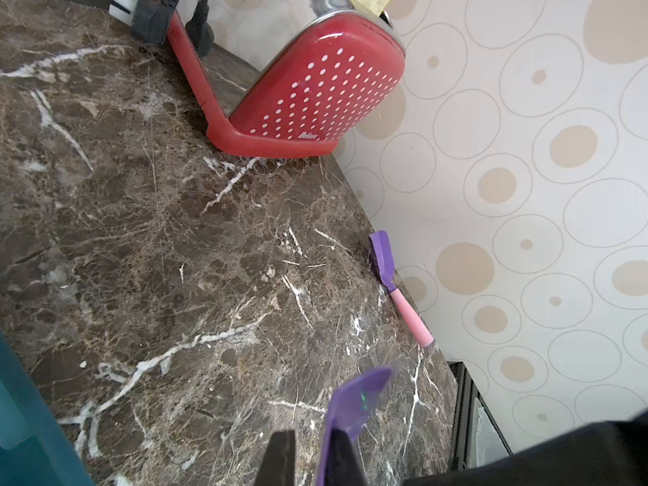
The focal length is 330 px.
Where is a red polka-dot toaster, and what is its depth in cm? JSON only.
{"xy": [284, 111], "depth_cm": 36.7}
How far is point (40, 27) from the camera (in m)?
0.28
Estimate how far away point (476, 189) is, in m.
0.59
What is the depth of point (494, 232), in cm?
60.1
